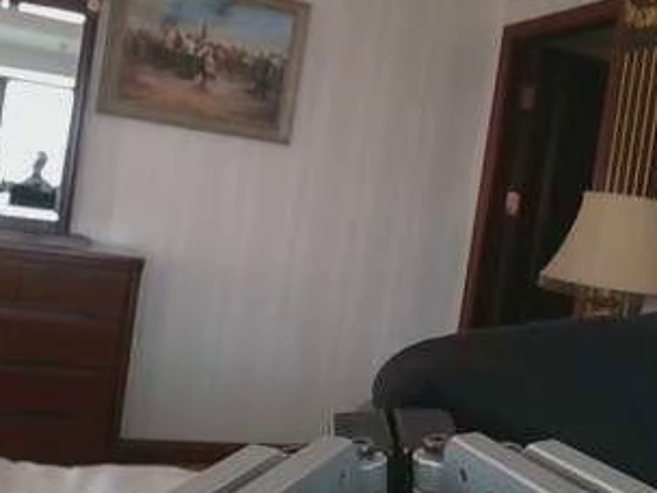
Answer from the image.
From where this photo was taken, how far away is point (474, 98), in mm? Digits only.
3858
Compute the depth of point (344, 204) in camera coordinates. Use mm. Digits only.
3667
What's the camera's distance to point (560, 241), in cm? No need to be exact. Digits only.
374
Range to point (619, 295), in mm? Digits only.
2618
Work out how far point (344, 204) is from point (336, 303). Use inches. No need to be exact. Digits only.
17
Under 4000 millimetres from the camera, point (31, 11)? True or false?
true
